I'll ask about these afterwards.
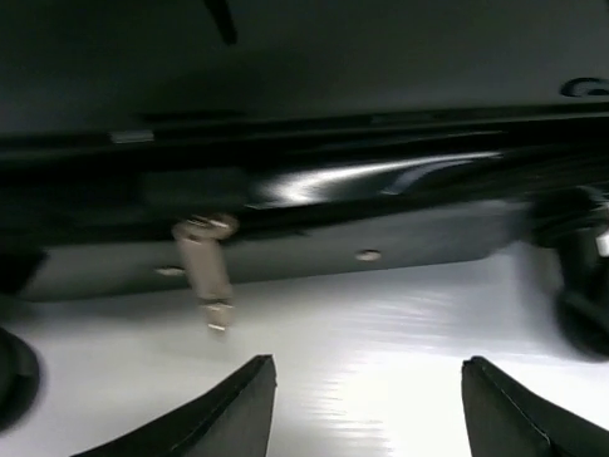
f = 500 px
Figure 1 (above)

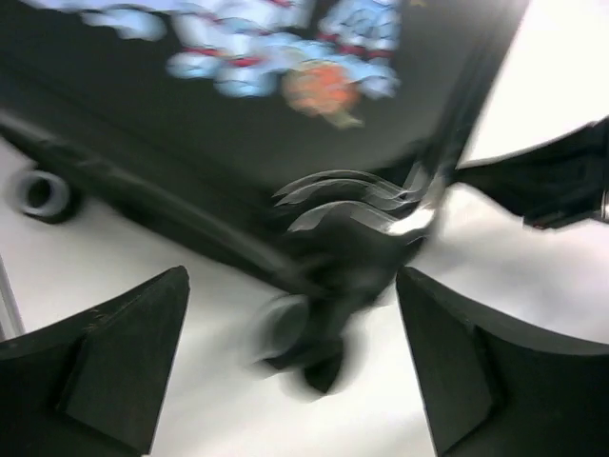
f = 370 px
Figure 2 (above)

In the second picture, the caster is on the left.
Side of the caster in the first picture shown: left.
